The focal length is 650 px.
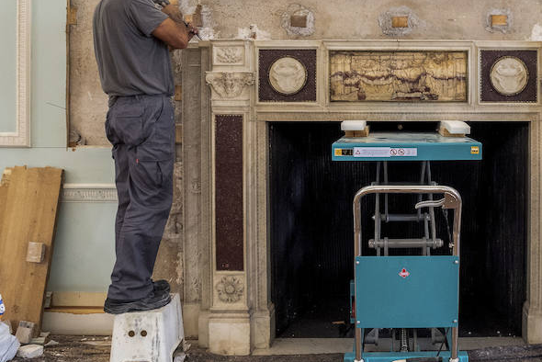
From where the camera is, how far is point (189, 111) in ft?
12.0

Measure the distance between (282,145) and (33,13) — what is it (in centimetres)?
154

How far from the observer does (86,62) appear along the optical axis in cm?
388

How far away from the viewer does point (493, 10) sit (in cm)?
338

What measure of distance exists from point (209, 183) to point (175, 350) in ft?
2.80

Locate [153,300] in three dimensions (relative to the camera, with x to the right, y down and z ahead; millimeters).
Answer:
(-534, 562, 3445)

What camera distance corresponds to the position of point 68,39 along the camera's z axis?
3.86 metres

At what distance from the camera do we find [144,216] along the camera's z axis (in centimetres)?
335

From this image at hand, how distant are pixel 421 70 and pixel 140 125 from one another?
1.42 m

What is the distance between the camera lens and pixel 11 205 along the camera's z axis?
397cm

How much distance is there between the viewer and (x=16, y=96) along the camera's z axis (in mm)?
3936

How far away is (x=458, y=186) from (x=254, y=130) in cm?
149

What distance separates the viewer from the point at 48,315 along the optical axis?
13.2ft

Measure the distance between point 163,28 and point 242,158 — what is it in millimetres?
767

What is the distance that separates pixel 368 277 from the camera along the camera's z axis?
2.77 m

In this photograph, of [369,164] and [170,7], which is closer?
[170,7]

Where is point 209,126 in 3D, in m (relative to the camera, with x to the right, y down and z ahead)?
(-0.31, -0.30, 3.59)

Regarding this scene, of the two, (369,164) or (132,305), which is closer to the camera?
(132,305)

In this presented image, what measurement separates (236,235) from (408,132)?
1.03 meters

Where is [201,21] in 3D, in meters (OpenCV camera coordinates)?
(-0.37, -0.89, 3.69)
